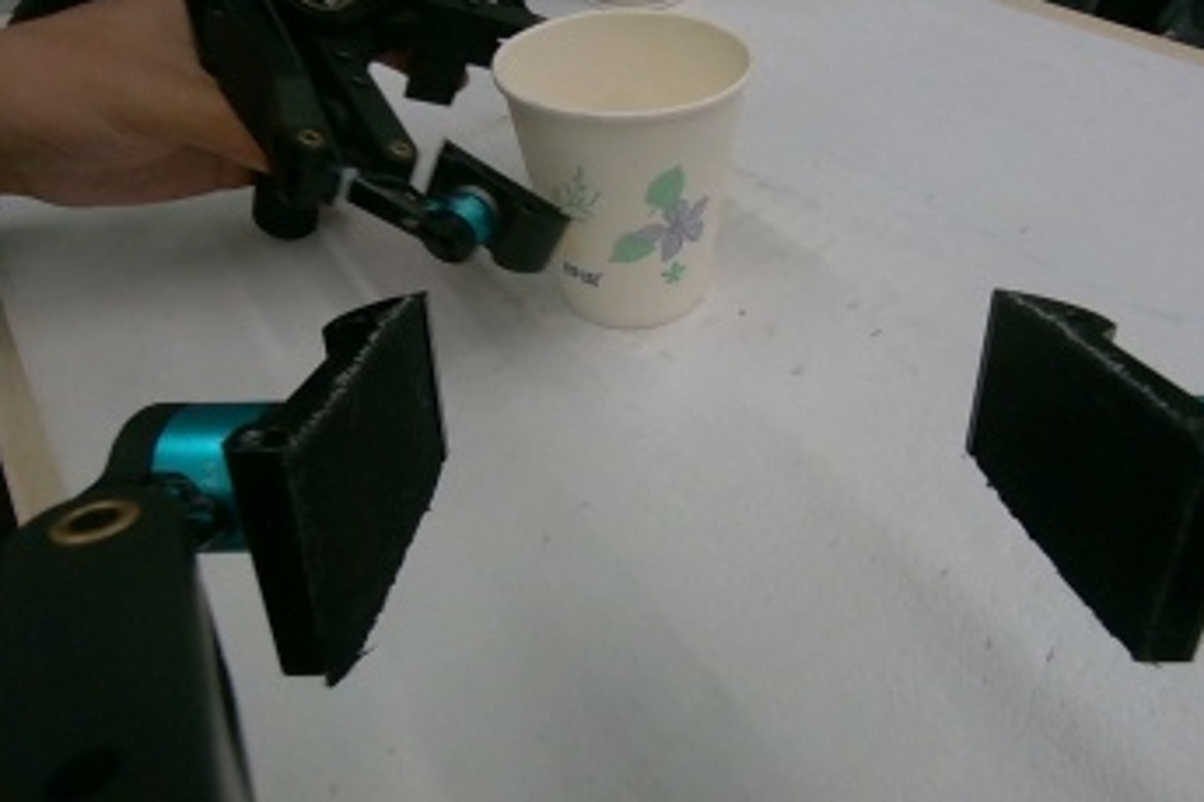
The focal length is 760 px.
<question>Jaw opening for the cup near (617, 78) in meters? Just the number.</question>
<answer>0.058</answer>
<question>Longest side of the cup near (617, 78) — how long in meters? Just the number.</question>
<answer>0.095</answer>
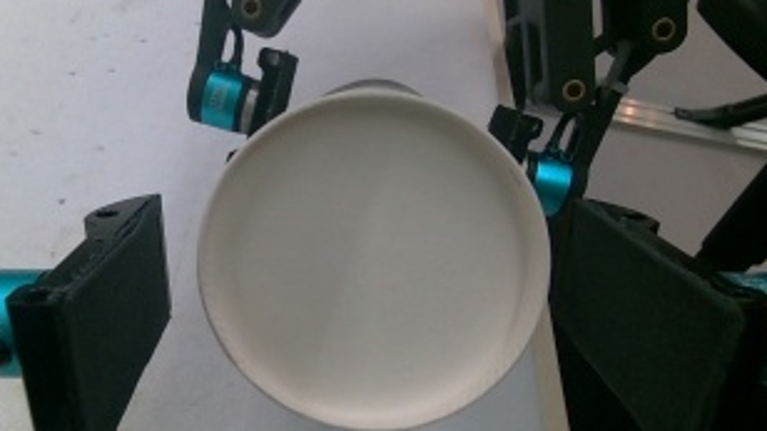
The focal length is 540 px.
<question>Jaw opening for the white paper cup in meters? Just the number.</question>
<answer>0.052</answer>
